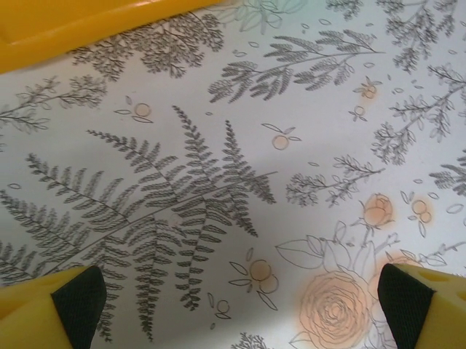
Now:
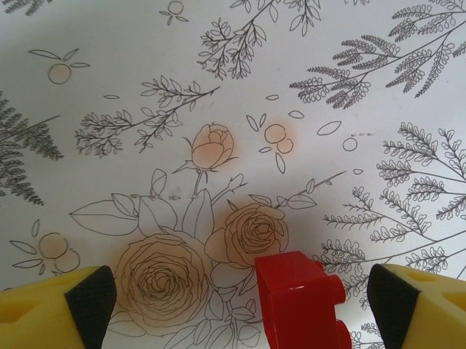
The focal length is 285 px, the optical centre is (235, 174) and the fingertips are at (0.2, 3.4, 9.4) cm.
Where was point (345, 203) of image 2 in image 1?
[465, 265]
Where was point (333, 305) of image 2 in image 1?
out of view
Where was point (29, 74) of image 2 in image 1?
[260, 139]
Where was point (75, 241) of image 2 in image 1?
[276, 269]
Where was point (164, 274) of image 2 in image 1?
[337, 304]
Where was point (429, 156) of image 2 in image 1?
out of view
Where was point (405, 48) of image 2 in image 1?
out of view
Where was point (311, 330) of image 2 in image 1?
out of view
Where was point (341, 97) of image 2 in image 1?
[462, 187]
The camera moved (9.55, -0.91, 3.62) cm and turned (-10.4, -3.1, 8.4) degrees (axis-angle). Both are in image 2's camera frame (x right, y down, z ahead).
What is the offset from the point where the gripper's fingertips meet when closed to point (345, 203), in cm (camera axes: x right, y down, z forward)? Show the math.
In image 1: (465, 265)
Lens distortion: small
Corrected for the turn = (465, 265) rotated by (10.4, 3.1, -8.4) degrees = (491, 178)
Parallax in x = 491 - 345 = 146 px
Pixels from centre = 491 - 235 = 256 px
Depth = (focal length · move right - pixels from centre · move ahead) / parallax = (285 · 9.55 - 256 · 3.62) / 146 = (2721.75 - 926.72) / 146 = 1795.03 / 146 = 12.3 cm
Right of the camera = (x - centre x) · depth / focal length = (345 - 235) · 12.3 / 285 = 4.7 cm
Down from the camera = (y - centre y) · depth / focal length = (203 - 174) · 12.3 / 285 = 1.3 cm
From the fingertips = (right, down, depth) - fingertips = (4.7, 1.3, 12.3) - (0.2, 3.4, 9.4) = (4.5, -2.1, 2.9) cm
Between the fingers? no
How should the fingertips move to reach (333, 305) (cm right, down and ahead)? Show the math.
In image 1: out of view, so can't triangulate
Depth by eye ≈ 8.6 cm
Right of the camera = (x - centre x) · depth / focal length = (333 - 235) · 8.6 / 285 = 3.0 cm
Down from the camera = (y - centre y) · depth / focal length = (305 - 174) · 8.6 / 285 = 4.0 cm
From the fingertips = (right, down, depth) - fingertips = (3.0, 4.0, 8.6) - (0.2, 3.4, 9.4) = (2.8, 0.6, -0.8) cm
Between the fingers? maybe
